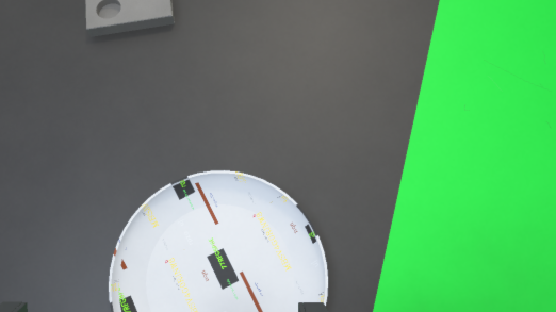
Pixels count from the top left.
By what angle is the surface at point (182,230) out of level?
0°
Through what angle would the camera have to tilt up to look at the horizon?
70°
